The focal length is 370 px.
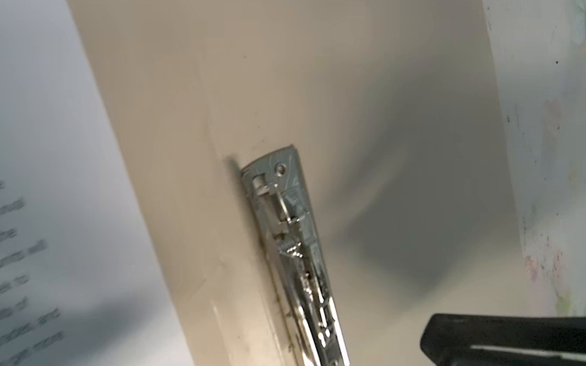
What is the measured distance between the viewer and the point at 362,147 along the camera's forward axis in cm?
20.5

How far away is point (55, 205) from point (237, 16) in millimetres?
99

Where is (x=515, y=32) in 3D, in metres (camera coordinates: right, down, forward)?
(0.166, -0.107, 0.348)

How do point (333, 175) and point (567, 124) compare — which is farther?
point (567, 124)

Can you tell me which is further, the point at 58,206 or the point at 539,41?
the point at 539,41

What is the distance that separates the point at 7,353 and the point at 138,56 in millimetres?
96

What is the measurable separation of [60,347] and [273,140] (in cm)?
10.9

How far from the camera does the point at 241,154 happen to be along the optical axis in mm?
150

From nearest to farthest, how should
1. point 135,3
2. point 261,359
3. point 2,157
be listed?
point 2,157 < point 135,3 < point 261,359

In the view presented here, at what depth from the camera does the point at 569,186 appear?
0.425m

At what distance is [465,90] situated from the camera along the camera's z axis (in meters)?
0.287

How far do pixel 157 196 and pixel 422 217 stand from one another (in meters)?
0.171

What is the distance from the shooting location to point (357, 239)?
0.651 feet

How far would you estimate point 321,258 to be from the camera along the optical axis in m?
0.175

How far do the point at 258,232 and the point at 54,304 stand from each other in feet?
0.266

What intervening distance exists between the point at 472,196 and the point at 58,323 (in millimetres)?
270

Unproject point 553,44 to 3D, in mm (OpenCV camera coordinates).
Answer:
(225, -113, 407)

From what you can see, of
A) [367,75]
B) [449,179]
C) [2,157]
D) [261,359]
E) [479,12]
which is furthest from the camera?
[479,12]

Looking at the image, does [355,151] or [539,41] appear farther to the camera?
[539,41]

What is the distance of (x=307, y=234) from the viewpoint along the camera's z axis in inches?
6.64

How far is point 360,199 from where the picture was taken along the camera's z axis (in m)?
0.202

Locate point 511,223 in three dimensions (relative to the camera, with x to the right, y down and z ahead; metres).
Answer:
(0.165, 0.032, 0.334)

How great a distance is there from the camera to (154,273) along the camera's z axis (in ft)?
0.392
